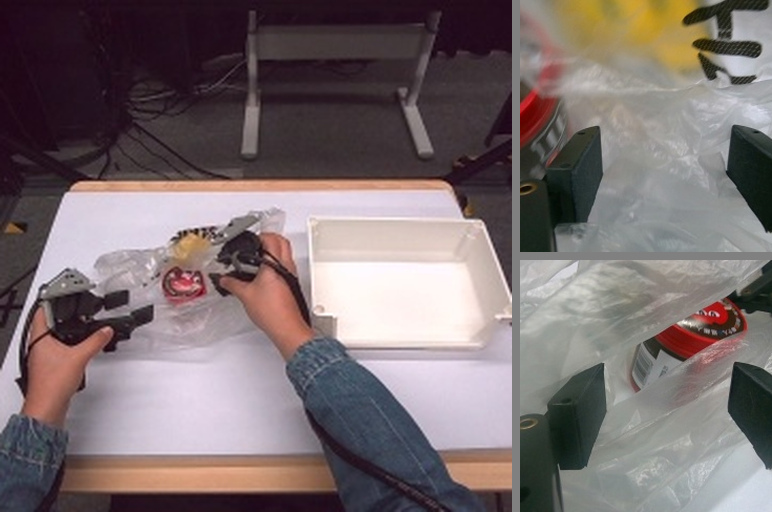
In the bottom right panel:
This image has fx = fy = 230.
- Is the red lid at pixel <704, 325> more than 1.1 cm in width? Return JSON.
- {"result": true}
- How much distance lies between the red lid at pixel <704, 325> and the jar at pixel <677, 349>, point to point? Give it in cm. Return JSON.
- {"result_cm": 2.1}
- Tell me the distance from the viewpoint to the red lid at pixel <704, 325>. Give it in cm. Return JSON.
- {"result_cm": 13.4}
